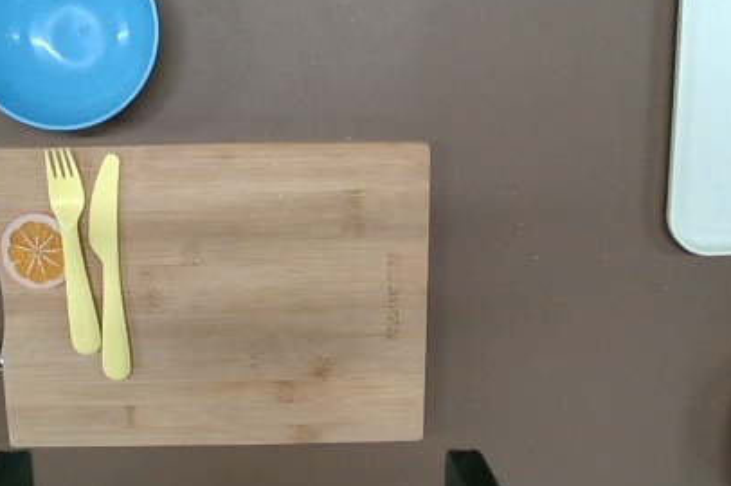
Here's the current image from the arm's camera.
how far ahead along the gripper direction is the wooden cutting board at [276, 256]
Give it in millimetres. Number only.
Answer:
369
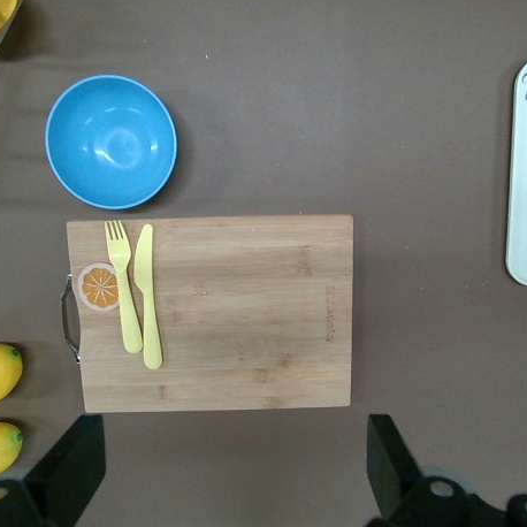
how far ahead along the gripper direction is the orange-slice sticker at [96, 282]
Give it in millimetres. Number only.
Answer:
359
